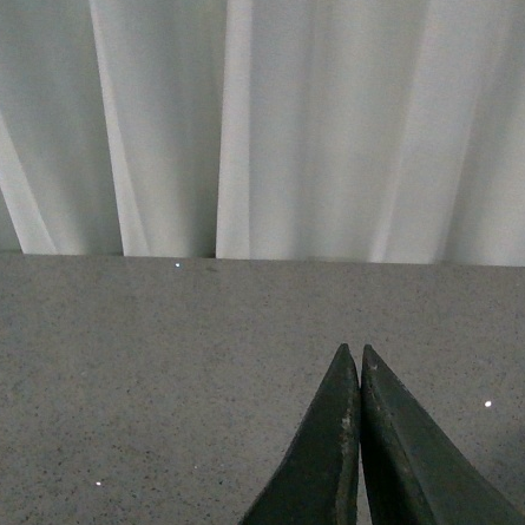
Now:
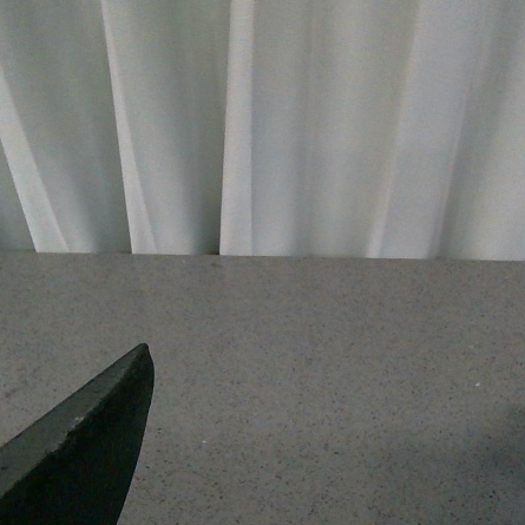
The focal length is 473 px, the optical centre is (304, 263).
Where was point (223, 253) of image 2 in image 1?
[219, 255]
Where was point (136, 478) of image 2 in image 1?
[121, 508]
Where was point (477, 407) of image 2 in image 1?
[488, 429]
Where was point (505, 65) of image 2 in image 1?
[521, 61]
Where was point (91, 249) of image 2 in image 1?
[80, 251]
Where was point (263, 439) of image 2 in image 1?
[259, 464]
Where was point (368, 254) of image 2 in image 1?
[371, 257]
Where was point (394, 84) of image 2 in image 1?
[402, 80]
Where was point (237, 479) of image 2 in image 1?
[231, 510]
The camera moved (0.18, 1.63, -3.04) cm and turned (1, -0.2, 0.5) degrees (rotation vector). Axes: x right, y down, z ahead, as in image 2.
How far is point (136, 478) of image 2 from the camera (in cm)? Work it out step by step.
In image 1: (121, 508)
Lens distortion: small
Corrected for the turn = (121, 508) rotated by (-1, 0.2, -0.5) degrees = (123, 520)
Shift in y = 520 - 478 = 42 px
Pixels from centre = 520 - 263 = 257 px
Depth = (focal length · move down - pixels from centre · move ahead) / shift = (473 · 1.63 - 257 · (-3.04)) / 42 = (770.99 - (-781.28)) / 42 = 1552.27 / 42 = 37.0 cm
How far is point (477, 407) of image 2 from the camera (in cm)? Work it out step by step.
In image 1: (488, 429)
Lens distortion: small
Corrected for the turn = (488, 429) rotated by (-1, 0.2, -0.5) degrees = (493, 437)
Shift in y = 437 - 407 = 30 px
Pixels from centre = 437 - 263 = 174 px
Depth = (focal length · move down - pixels from centre · move ahead) / shift = (473 · 1.63 - 174 · (-3.04)) / 30 = (770.99 - (-528.96)) / 30 = 1299.95 / 30 = 43.3 cm
